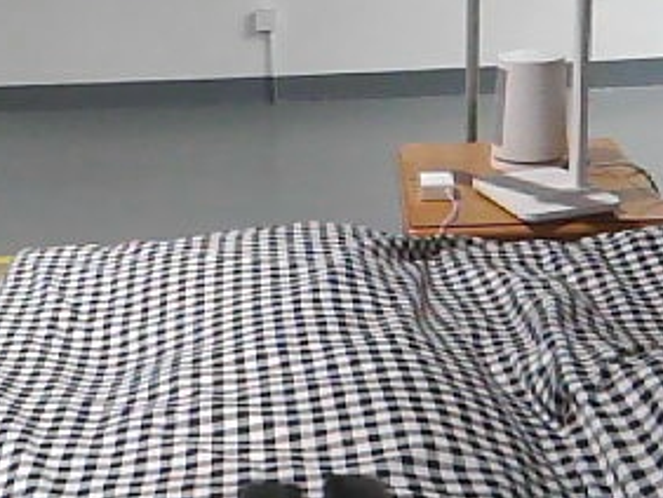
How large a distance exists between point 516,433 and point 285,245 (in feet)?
1.552

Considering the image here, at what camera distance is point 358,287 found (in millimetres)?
1238

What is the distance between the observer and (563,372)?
106.3 centimetres

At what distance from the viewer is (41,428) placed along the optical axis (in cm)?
100.1

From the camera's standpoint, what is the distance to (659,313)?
1.282 metres

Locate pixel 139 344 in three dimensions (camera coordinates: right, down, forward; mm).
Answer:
(-194, 98, 1174)

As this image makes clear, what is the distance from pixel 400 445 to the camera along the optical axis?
0.909 m

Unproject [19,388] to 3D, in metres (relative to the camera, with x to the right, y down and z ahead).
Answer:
(-0.294, 0.133, 1.089)

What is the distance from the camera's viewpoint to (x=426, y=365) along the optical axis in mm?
1053

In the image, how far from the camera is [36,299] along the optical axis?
131.8 centimetres

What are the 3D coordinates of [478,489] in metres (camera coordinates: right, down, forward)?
(0.110, 0.180, 0.858)

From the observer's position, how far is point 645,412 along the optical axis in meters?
0.938

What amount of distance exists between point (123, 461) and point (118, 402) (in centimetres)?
13.6

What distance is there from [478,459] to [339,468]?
0.363 ft

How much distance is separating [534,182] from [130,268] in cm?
74.5

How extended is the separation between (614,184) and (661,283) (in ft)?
1.631

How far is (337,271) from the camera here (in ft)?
4.179

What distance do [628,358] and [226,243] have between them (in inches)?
21.48
